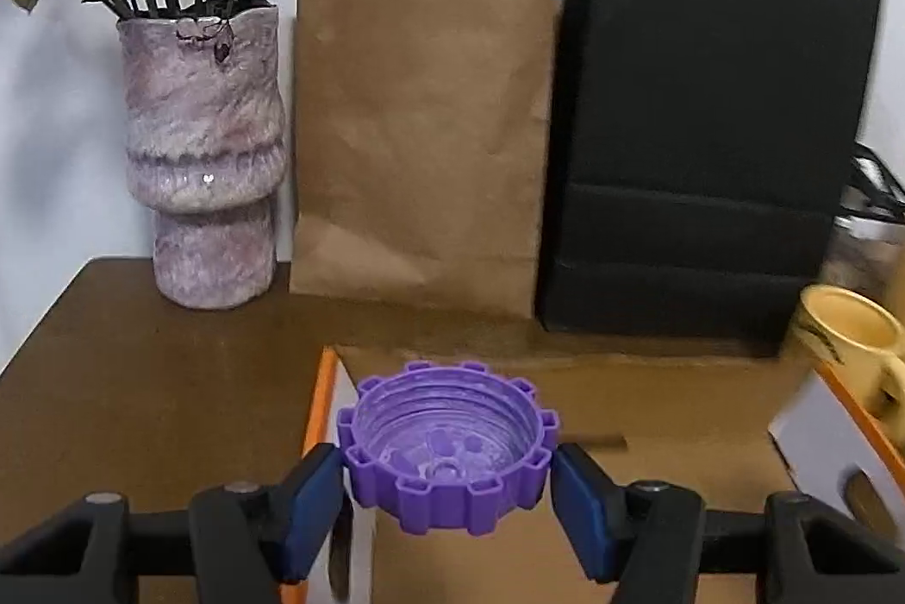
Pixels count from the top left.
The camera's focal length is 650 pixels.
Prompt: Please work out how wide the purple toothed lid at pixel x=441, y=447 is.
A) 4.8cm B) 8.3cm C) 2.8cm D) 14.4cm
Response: A

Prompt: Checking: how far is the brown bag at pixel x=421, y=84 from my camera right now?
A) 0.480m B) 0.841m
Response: A

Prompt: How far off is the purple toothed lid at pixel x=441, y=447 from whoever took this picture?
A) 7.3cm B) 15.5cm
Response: B

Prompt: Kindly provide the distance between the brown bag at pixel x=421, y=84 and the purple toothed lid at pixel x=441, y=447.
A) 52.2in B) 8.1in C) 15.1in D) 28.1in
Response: C

